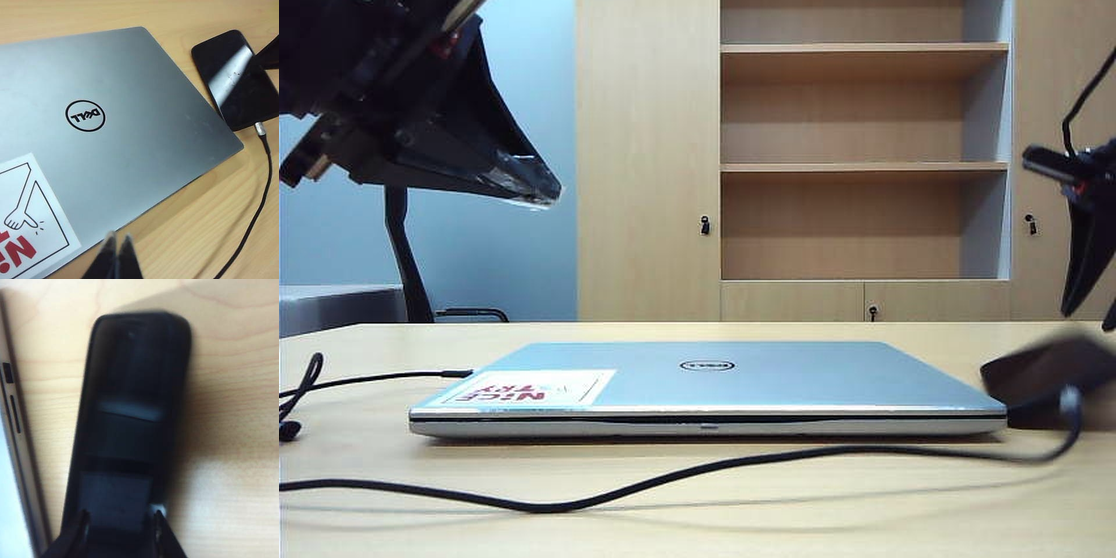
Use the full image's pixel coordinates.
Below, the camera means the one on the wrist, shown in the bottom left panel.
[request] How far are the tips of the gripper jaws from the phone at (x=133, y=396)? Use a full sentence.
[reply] The straight-line distance between the gripper tips and the phone at (x=133, y=396) is 6.0 cm.
